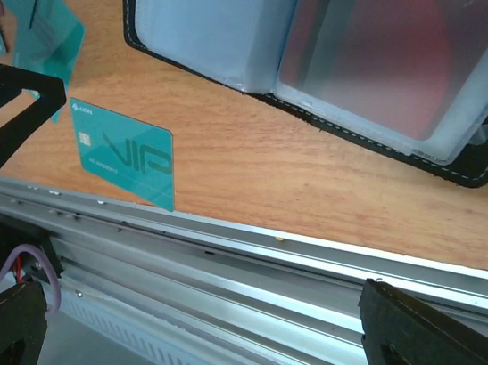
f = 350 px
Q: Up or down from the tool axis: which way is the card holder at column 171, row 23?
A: up
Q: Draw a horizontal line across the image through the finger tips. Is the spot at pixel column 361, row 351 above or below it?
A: below
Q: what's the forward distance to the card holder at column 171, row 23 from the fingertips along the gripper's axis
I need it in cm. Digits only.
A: 8.0
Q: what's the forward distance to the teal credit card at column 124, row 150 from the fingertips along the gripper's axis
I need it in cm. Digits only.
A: 12.8
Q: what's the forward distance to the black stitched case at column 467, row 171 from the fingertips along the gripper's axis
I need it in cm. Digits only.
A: 2.8
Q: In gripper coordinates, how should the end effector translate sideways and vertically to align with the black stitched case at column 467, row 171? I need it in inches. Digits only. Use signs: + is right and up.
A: 3.2, 1.0
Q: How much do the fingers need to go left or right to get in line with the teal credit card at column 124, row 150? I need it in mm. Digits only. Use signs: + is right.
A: -48
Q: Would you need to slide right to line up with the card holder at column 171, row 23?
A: no
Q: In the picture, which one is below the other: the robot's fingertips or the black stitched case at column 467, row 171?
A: the robot's fingertips
